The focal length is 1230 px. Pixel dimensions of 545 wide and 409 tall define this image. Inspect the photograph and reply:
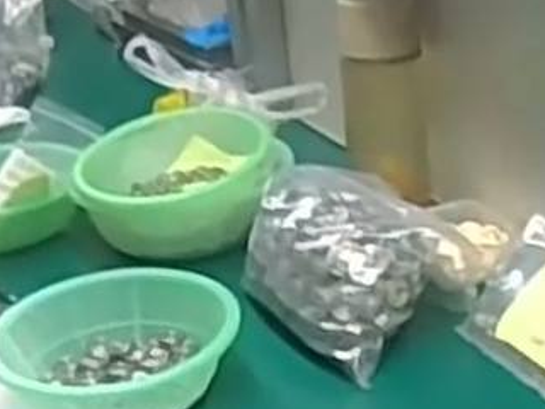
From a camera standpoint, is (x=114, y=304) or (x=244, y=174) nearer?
(x=114, y=304)

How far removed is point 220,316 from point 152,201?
23.2cm

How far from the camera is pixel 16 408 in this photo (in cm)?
80.8

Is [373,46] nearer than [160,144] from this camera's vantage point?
Yes

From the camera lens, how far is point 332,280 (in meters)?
0.840

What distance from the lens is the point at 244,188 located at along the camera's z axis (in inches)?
40.34

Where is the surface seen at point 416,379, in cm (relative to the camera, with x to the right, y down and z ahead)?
(10.0, 12.1, 85.3)

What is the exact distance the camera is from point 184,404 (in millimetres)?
818

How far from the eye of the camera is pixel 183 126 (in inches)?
44.10

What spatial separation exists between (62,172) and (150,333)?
24.2 cm

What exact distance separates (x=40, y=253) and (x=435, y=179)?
367 millimetres

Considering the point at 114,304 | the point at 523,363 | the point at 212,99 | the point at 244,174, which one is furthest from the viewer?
the point at 212,99

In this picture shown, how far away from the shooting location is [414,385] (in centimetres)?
84.9

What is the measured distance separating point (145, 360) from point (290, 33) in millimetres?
545

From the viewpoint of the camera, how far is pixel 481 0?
3.191 ft

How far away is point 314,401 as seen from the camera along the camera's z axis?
0.838 m

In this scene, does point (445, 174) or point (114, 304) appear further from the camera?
point (445, 174)

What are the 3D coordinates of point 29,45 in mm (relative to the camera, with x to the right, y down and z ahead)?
(-315, -207, 1607)

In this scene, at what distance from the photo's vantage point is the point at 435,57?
1015 millimetres

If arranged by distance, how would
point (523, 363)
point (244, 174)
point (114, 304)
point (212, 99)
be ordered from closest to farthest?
point (523, 363)
point (114, 304)
point (244, 174)
point (212, 99)

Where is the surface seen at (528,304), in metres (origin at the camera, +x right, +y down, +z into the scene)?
(0.176, 0.068, 0.841)

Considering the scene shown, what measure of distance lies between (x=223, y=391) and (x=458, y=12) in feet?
1.224

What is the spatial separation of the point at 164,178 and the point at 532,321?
39.9cm
